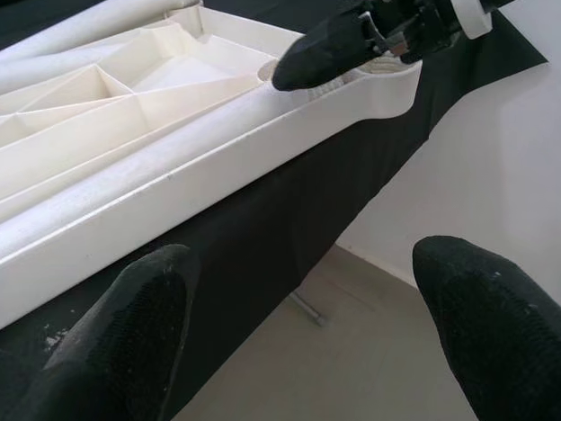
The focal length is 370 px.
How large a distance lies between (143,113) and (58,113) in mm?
62

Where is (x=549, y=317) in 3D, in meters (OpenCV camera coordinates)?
(0.046, 0.018, 0.061)

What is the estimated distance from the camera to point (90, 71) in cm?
29.8

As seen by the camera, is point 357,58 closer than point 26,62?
Yes

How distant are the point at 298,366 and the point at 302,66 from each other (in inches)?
30.52

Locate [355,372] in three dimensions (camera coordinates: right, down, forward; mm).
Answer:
(171, 370, 817)

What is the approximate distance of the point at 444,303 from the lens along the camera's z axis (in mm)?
83

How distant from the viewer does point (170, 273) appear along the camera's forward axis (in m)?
0.082

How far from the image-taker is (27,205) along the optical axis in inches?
7.84

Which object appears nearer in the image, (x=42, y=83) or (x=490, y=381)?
(x=490, y=381)

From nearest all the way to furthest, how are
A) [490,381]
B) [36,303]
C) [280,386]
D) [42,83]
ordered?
[490,381] → [36,303] → [42,83] → [280,386]

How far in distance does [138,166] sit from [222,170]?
4.4cm

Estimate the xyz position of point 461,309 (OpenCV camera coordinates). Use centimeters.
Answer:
(3.9, 2.1, 7.7)

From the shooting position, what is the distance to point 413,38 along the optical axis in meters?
0.192

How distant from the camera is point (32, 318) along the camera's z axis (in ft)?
0.589

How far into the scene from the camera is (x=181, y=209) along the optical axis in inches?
7.91

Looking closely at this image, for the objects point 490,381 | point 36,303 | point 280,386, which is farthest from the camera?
point 280,386

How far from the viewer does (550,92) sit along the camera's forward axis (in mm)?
497

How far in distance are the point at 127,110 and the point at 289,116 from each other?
115 millimetres

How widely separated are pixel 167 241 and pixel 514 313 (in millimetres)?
168

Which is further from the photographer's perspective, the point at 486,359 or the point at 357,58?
the point at 357,58

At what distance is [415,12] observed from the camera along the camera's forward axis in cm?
18.2

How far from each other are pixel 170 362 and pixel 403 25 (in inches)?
7.53
